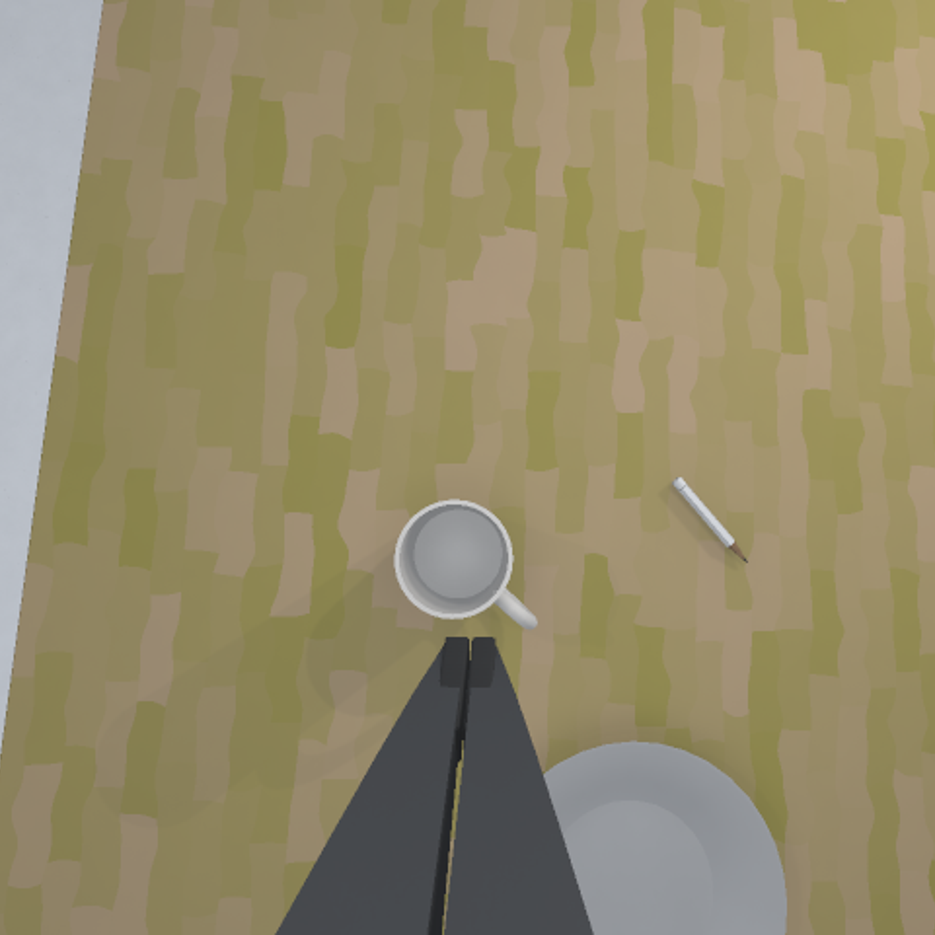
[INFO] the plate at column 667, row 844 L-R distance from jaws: 124 millimetres to the right
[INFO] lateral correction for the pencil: 164 millimetres to the right
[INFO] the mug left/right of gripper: left
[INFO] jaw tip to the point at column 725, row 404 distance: 399 millimetres
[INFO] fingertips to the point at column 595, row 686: 71 millimetres to the right, 255 millimetres down, 209 millimetres forward
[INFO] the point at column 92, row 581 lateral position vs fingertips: 308 millimetres to the left
